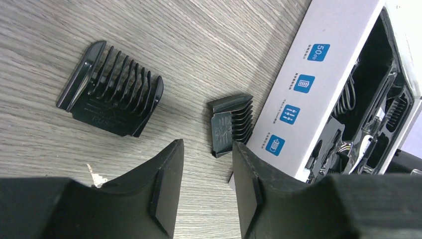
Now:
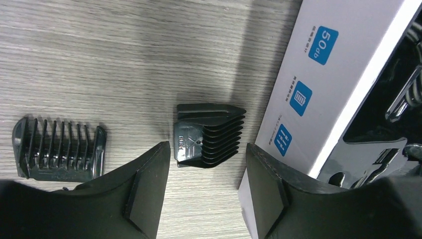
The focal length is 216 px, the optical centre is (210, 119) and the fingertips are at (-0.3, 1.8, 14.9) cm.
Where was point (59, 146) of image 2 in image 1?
[123, 82]
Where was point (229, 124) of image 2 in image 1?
[247, 108]
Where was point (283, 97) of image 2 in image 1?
[286, 87]
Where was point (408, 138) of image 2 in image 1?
[345, 125]
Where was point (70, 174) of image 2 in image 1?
[115, 119]
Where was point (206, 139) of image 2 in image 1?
[235, 123]
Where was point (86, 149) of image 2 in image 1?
[145, 94]
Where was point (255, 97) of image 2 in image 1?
[261, 90]
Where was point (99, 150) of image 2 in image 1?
[155, 100]
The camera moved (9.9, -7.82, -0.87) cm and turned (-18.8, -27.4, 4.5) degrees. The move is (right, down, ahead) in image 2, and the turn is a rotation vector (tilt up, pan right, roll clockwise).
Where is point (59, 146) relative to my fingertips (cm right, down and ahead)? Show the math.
In image 1: (123, 82)
Lens distortion: small
Corrected for the turn = (123, 82) rotated by (18.8, 27.4, -4.5) degrees = (222, 10)
Disparity in x = 222 - 59 = 163 px
Pixels from centre = 222 - 210 = 12 px
Depth = (focal length * move right - pixels from centre * move ahead) / disparity = (216 * 9.9 - 12 * (-0.87)) / 163 = (2138.4 - (-10.44)) / 163 = 2148.84 / 163 = 13.2 cm
Right of the camera ≈ -9.4 cm
Down from the camera ≈ 1.7 cm
Offset = (right, down, depth) - fingertips = (-9.4, 1.7, 13.2) - (-0.3, 1.8, 14.9) = (-9.1, -0.1, -1.7) cm
Between the fingers? no
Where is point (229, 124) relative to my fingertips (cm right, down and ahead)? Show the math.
In image 1: (247, 108)
Lens distortion: small
Corrected for the turn = (247, 108) rotated by (18.8, 27.4, -4.5) degrees = (380, 10)
Disparity in x = 380 - 229 = 151 px
Pixels from centre = 380 - 210 = 170 px
Depth = (focal length * move right - pixels from centre * move ahead) / disparity = (216 * 9.9 - 170 * (-0.87)) / 151 = (2138.4 - (-147.9)) / 151 = 2286.3 / 151 = 15.1 cm
Right of the camera = (x - centre x) * depth / focal length = (229 - 210) * 15.1 / 216 = 1.3 cm
Down from the camera = (y - centre y) * depth / focal length = (124 - 119) * 15.1 / 216 = 0.3 cm
Offset = (right, down, depth) - fingertips = (1.3, 0.3, 15.1) - (-0.3, 1.8, 14.9) = (1.6, -1.5, 0.2) cm
Between the fingers? maybe
